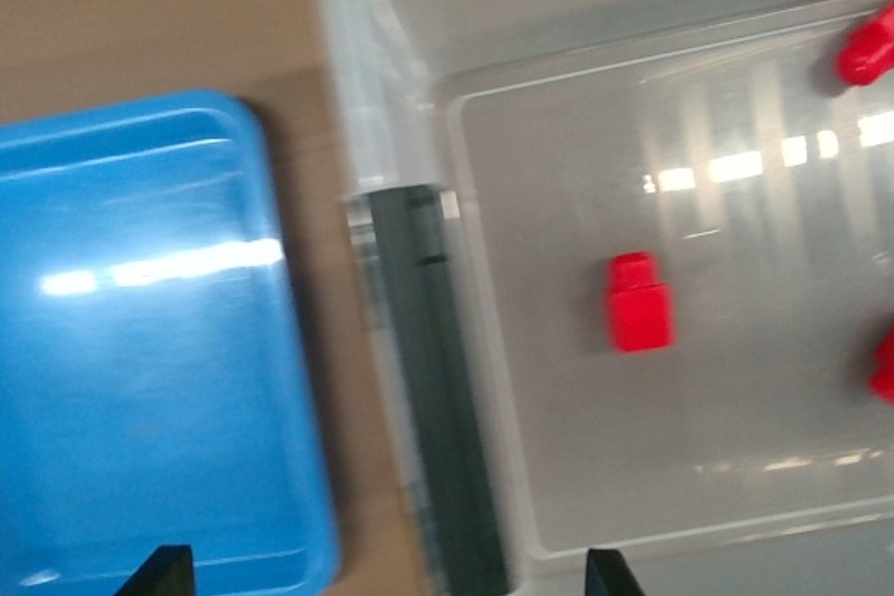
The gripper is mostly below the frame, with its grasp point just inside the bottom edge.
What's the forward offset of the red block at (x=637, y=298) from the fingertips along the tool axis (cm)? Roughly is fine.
23 centimeters
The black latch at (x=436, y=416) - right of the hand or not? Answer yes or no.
yes
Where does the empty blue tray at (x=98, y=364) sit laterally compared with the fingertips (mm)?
217 millimeters left
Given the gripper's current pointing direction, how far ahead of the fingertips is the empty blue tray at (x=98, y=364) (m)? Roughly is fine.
0.29 meters
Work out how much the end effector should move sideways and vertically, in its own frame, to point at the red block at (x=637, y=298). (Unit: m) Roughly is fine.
0.13 meters right / 0.06 meters up
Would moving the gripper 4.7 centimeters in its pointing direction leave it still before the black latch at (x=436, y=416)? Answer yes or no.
yes
